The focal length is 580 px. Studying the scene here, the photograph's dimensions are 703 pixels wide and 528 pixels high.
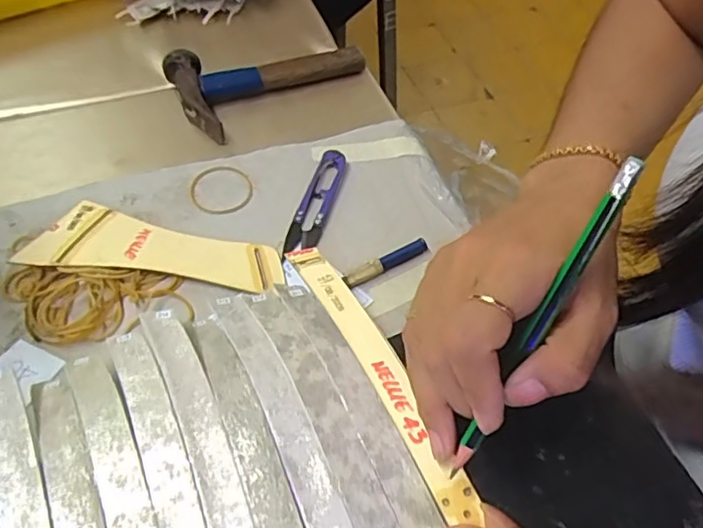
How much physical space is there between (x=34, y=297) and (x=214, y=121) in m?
0.17

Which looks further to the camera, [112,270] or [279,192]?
[279,192]

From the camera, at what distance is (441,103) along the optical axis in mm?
1638

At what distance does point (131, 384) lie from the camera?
0.939ft

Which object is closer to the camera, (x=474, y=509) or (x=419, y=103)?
(x=474, y=509)

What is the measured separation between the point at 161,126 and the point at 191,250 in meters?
0.14

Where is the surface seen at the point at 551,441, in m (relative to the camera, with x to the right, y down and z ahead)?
(0.095, 0.084, 0.273)

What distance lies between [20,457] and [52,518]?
1.29 inches

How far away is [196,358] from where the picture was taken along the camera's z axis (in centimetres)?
29.2

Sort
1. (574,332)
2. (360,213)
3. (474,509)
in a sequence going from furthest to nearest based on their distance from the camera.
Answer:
1. (360,213)
2. (474,509)
3. (574,332)

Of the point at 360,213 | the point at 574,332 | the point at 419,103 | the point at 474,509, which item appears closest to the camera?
the point at 574,332

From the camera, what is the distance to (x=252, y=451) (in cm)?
26.2

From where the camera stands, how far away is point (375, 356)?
0.29 m

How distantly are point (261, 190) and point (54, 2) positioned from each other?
304 millimetres

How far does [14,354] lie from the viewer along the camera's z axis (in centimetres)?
33.4

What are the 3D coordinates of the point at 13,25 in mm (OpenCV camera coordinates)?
(-299, -211, 522)

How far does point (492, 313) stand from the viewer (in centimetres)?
21.4

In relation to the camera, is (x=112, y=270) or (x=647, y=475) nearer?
(x=647, y=475)

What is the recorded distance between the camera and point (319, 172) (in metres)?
0.43

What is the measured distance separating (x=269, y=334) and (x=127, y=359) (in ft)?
0.24

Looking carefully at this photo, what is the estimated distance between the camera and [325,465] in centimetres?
26.1

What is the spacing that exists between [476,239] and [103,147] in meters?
0.31

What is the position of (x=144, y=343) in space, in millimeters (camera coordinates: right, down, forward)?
(-108, 42, 307)
